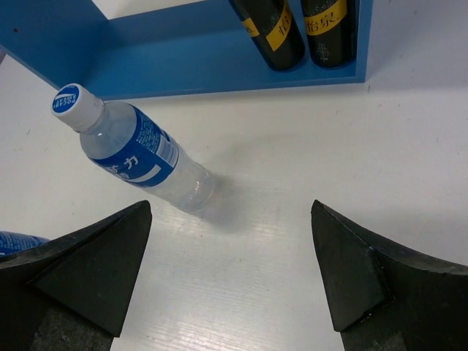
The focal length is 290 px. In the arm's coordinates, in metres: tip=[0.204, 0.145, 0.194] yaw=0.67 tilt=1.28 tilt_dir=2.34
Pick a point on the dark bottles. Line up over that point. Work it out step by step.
Dark bottles: at (270, 29)
Where the gripper would land: (293, 254)
Offset right in the image: about 0.006 m, after correcting for the viewing angle (in raw pixels, the point is left of the landing spot)
Offset up in the image: about 0.241 m
Image right, in the arm's axes = (cos(yaw), sin(yaw)) = (cos(0.67), sin(0.67)) = (0.784, 0.621)
Image up, in the arm's axes = (-sin(yaw), cos(yaw)) = (-0.621, 0.784)
Move = offset right * image right + offset up * image up = 0.006 * (0.784, 0.621) + 0.241 * (-0.621, 0.784) = (-0.145, 0.193) m
Target = tip + move = (0.204, 0.145) + (-0.145, 0.193) = (0.059, 0.338) m
Distance to move = sqrt((-0.145)^2 + 0.193^2) = 0.241 m
Already lined up (within 0.02 m)? 0.241 >= 0.02, so no
